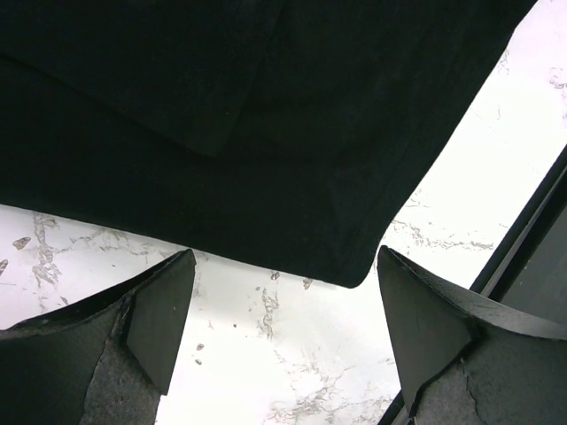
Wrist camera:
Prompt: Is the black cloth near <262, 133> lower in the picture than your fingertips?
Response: No.

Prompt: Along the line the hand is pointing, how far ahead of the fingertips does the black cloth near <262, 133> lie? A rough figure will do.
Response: 0.09 m.

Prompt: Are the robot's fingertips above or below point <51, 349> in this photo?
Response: Above.

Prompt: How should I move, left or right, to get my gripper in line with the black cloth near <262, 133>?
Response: Left.

